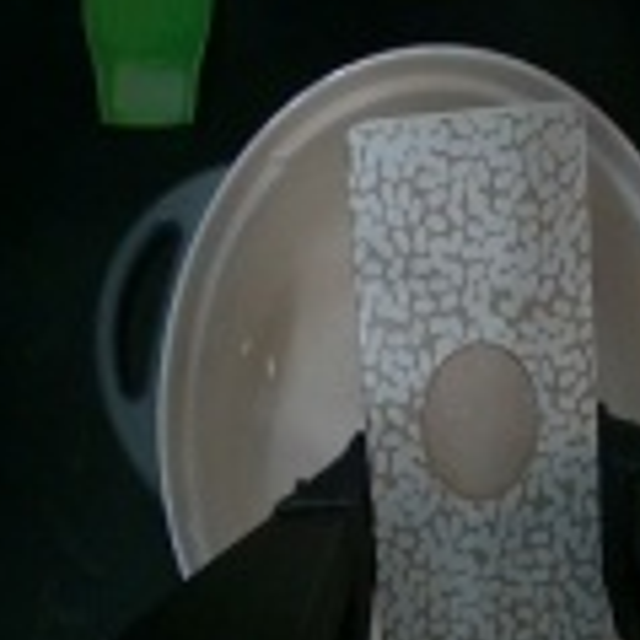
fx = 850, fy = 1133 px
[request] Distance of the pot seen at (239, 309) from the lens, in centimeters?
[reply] Estimated at 21.3 cm.
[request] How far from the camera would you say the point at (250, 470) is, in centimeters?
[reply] The depth is 22.4 cm.
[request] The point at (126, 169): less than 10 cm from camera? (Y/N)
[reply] N.
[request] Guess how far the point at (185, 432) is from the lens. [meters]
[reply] Estimated at 0.194 m.
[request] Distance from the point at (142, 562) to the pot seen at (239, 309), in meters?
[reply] The distance is about 0.069 m.
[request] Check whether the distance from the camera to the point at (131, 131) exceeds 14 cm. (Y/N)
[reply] Y.
